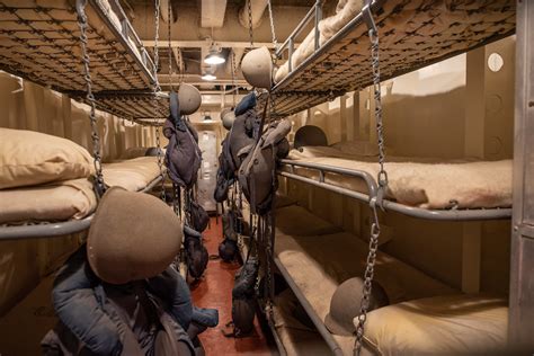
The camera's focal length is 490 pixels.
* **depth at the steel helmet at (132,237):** 4.2 feet
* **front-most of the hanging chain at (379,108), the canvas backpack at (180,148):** The hanging chain
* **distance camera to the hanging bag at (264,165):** 8.4 feet
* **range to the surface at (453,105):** 6.9 feet
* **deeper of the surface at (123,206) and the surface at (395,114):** The surface at (395,114)
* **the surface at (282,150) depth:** 8.8 feet
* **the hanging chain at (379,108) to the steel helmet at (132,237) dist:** 2.5 feet
